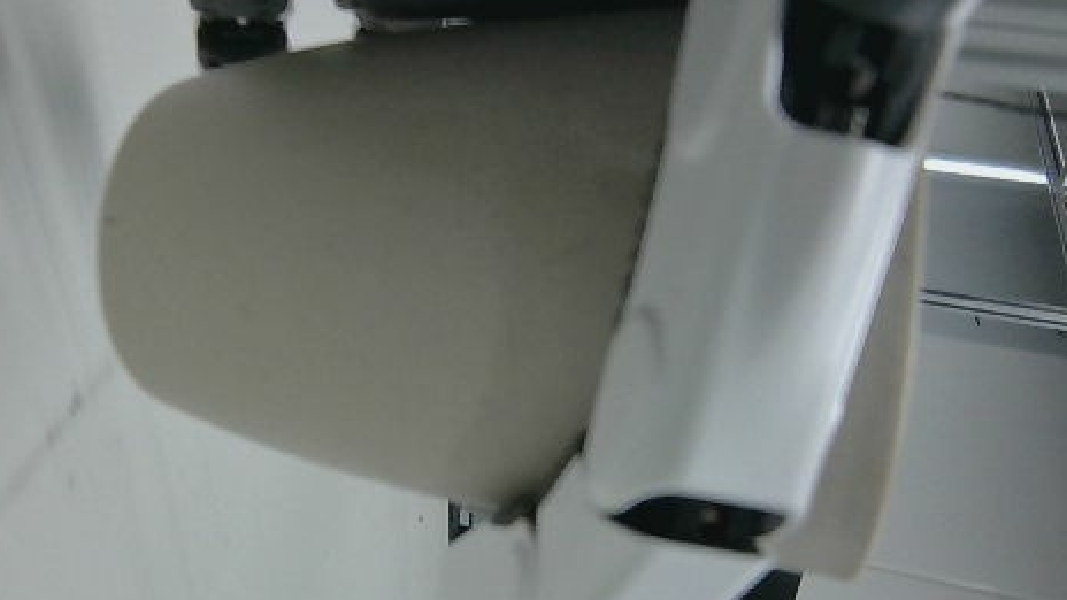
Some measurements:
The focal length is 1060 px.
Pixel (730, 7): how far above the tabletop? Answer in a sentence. Its height is 17.8 centimetres.
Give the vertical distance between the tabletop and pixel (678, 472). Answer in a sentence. Its height is 18.0 centimetres.
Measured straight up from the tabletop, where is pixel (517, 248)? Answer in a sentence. It's 16.1 centimetres up.
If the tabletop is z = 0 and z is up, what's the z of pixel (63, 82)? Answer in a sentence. Its height is 0.0 centimetres.
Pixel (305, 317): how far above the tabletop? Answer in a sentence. Its height is 13.6 centimetres.
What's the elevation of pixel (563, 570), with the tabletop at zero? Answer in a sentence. Its height is 17.1 centimetres.
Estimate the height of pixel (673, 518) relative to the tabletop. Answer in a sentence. It's 18.0 centimetres up.
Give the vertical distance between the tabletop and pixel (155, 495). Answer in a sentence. It's 0.0 centimetres up.
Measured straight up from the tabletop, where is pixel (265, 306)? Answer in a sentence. It's 13.0 centimetres up.
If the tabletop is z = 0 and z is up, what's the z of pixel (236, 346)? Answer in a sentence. It's 12.6 centimetres up.
